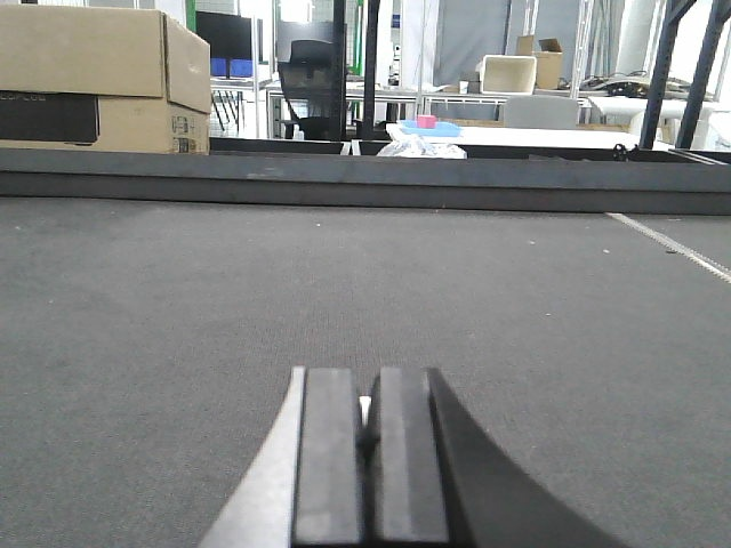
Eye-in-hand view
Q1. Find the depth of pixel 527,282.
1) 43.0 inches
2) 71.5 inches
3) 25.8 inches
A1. 3)

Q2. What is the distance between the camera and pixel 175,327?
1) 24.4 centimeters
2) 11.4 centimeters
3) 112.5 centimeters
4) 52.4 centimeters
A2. 4)

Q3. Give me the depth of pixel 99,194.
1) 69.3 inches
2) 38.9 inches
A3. 2)

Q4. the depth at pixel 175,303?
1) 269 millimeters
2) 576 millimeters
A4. 2)

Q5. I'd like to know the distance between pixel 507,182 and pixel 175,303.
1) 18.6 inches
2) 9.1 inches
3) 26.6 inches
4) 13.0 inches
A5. 3)

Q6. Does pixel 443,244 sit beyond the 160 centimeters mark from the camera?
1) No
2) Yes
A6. 1)

